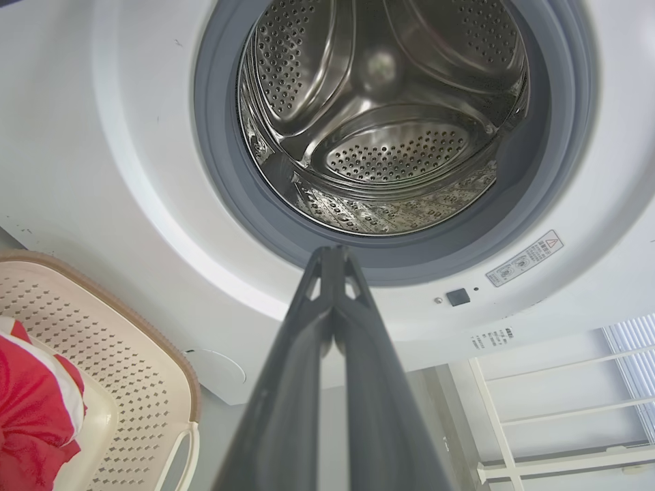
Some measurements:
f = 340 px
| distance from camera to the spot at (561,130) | 0.27 metres |
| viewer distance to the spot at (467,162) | 0.68 metres |
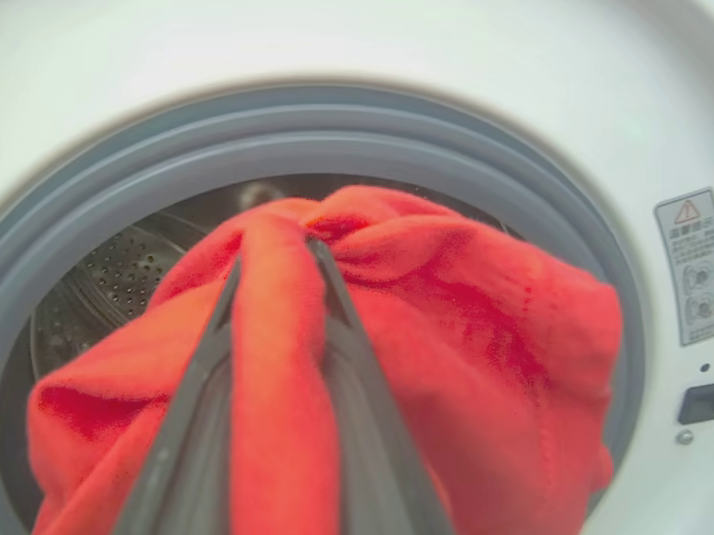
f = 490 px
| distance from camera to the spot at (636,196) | 0.22 metres |
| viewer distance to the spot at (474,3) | 0.17 metres |
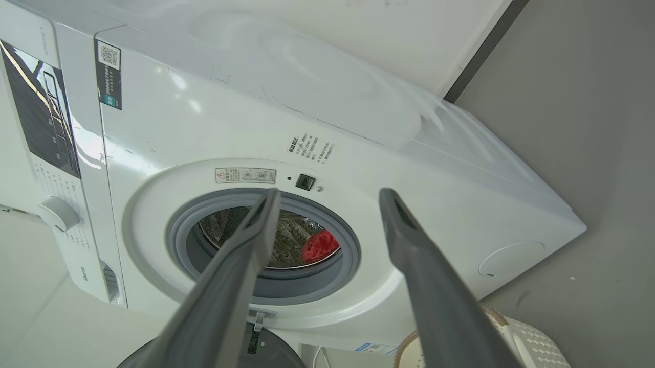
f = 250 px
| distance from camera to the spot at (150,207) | 0.38 metres |
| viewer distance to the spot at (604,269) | 0.38 metres |
